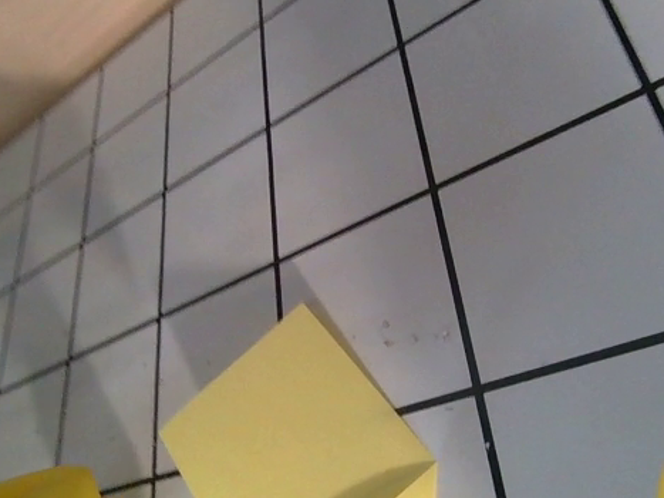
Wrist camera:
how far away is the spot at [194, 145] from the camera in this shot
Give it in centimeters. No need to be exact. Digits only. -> 41
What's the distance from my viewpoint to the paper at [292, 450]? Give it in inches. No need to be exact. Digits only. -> 10
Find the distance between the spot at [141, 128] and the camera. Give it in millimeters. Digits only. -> 472
